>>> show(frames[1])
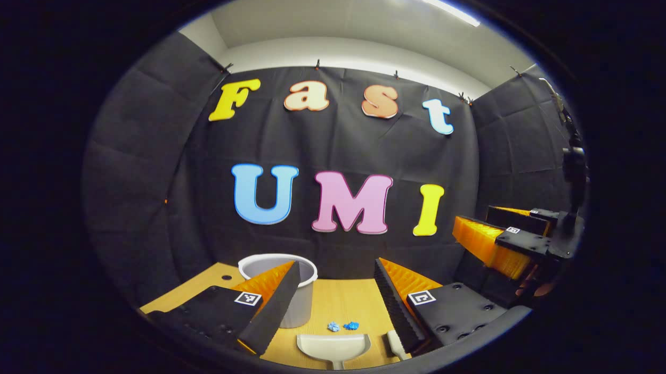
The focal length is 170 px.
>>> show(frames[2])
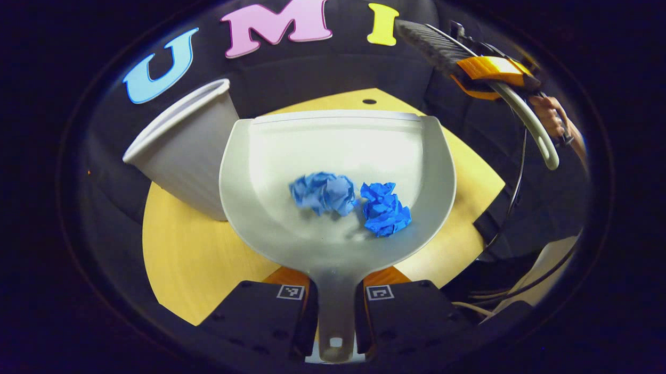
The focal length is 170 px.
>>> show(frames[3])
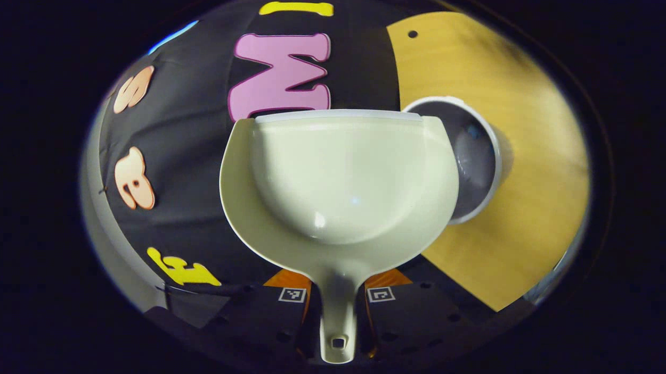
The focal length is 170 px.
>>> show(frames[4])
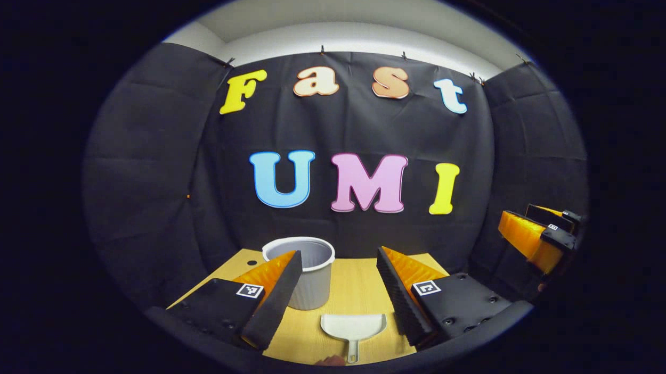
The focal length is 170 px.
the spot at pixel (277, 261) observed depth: 10.8 cm
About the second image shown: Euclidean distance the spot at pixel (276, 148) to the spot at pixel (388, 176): 11.7 cm
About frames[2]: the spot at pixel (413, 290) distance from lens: 6.5 cm
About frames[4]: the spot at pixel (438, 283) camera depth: 6.1 cm
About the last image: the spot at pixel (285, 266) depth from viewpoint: 10.1 cm
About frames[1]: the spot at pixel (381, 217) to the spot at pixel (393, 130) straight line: 40.6 cm
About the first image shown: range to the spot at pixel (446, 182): 63.0 cm
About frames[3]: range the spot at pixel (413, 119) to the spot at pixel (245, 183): 17.6 cm
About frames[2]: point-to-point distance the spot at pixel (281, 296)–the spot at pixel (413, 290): 6.8 cm
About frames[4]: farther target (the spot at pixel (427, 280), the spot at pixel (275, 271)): the spot at pixel (275, 271)
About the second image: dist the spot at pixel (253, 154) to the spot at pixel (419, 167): 17.4 cm
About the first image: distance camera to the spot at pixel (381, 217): 62.1 cm
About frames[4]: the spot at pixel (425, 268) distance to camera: 8.4 cm
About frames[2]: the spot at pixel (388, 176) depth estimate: 15.7 cm
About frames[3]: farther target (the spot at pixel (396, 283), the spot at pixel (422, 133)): the spot at pixel (422, 133)
